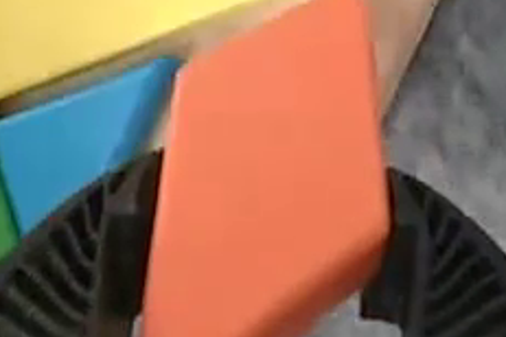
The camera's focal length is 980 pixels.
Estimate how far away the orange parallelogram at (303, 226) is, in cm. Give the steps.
Physical span ≈ 2.6 cm
Edge pixels: (159, 207), (385, 237)
Span in the image = √((385 - 159)² + (237 - 207)²) = 228 px
Distance = focal length · physical span / span in the image = 980 · 2.6 / 228 = 11.2 cm
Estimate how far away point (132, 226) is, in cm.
11.3
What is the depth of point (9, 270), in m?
0.103
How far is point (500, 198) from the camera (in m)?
0.155
